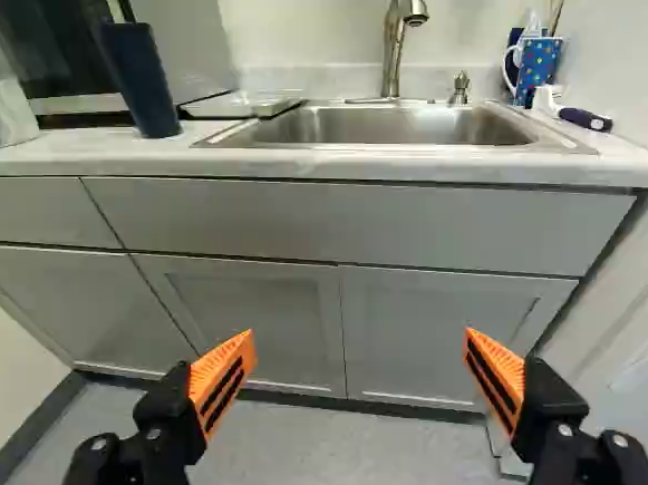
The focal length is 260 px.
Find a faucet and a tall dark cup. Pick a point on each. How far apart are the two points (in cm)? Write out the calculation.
Faucet: at (395, 50), depth: about 61.2 cm
Tall dark cup: at (138, 80), depth: about 40.2 cm
Offset in the image plane: about 48.9 cm
Depth offset = 61.2 - 40.2 = 21.0 cm
Total distance = sqrt(offset in the image plane^2 + depth offset^2) = sqrt(48.9^2 + 21.0^2) = 53.2 cm
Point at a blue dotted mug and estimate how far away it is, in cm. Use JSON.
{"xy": [537, 65], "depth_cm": 58.3}
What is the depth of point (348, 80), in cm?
76.4
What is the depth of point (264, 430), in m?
0.771
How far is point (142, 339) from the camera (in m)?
0.677
